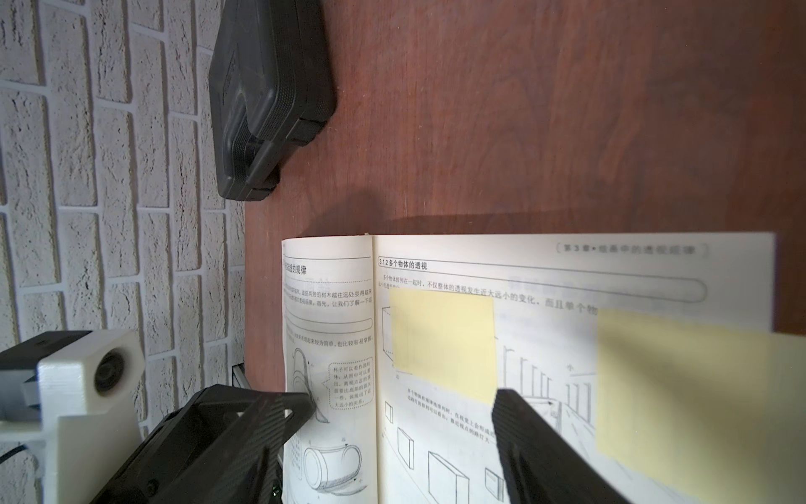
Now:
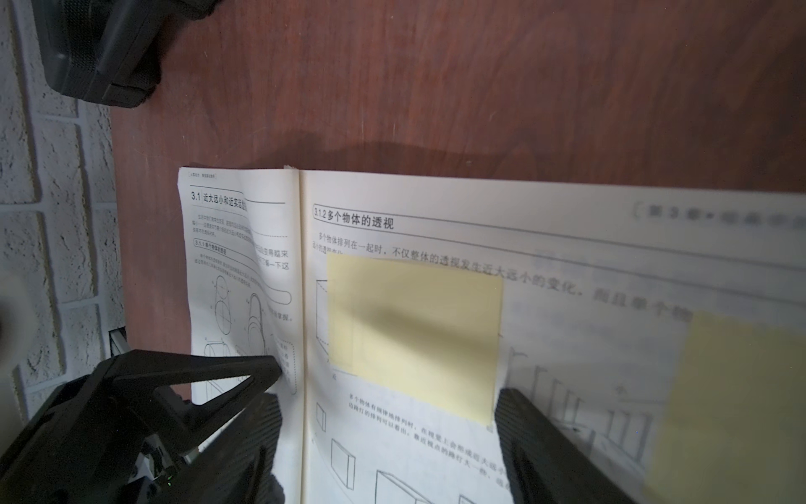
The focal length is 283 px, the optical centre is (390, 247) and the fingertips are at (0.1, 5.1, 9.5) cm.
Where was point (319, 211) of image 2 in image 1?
[383, 260]
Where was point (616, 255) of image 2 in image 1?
[553, 276]
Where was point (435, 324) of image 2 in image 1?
[457, 333]
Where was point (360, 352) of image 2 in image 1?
[413, 357]
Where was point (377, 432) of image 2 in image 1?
[427, 419]
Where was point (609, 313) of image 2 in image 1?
[555, 313]
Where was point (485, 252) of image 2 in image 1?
[481, 281]
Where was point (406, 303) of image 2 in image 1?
[438, 320]
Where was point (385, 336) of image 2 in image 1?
[427, 344]
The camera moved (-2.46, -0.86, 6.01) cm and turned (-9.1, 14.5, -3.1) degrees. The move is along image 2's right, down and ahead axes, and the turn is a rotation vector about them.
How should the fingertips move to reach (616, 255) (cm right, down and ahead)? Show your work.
Same point in image 1: (553, 276)
Lens distortion: small
Without the rotation = (553, 276) rotated by (9.1, -14.5, 3.1) degrees = (467, 236)
Parallax in x = 467 - 616 = -149 px
Pixels from centre = 467 - 390 = 77 px
Depth = (focal length * move right - pixels from centre * move ahead) / parallax = (283 * (-2.46) - 77 * 6.01) / (-149) = (-696.18 - 462.77) / (-149) = -1158.95 / (-149) = 7.8 cm
Right of the camera = (x - centre x) * depth / focal length = (616 - 390) * 7.8 / 283 = 6.2 cm
Down from the camera = (y - centre y) * depth / focal length = (255 - 247) * 7.8 / 283 = 0.2 cm
From the fingertips = (right, down, depth) - fingertips = (6.2, 0.2, 7.8) - (0.1, 5.1, 9.5) = (6.1, -4.9, -1.7) cm
Between the fingers? no
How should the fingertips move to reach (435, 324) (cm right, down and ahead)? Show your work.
Same point in image 1: (457, 333)
Lens distortion: small
Without the rotation = (457, 333) rotated by (9.1, -14.5, 3.1) degrees = (380, 285)
Parallax in x = 380 - 435 = -55 px
Pixels from centre = 380 - 390 = -10 px
Depth = (focal length * move right - pixels from centre * move ahead) / parallax = (283 * (-2.46) - (-10) * 6.01) / (-55) = (-696.18 - (-60.1)) / (-55) = -636.08 / (-55) = 11.6 cm
Right of the camera: about 1.9 cm
Down from the camera: about 2.9 cm
From the fingertips = (right, down, depth) - fingertips = (1.9, 2.9, 11.6) - (0.1, 5.1, 9.5) = (1.8, -2.2, 2.1) cm
Between the fingers? no
